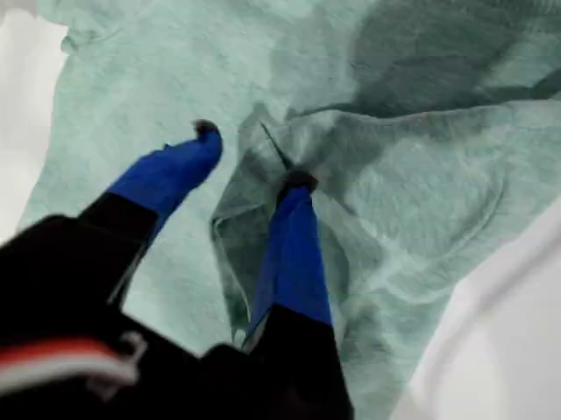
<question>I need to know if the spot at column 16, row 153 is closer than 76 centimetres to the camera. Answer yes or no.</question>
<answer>yes</answer>
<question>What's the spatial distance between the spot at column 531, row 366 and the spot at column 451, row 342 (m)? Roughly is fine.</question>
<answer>Close to 0.03 metres.</answer>
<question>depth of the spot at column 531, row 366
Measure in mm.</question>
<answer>177 millimetres, roughly.</answer>
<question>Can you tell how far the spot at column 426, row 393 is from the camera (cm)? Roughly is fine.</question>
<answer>I'd say 20 centimetres.</answer>
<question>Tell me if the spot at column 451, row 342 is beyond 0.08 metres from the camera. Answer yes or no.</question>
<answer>yes</answer>
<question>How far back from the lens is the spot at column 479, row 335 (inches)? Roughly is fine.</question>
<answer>It's 7 inches away.</answer>
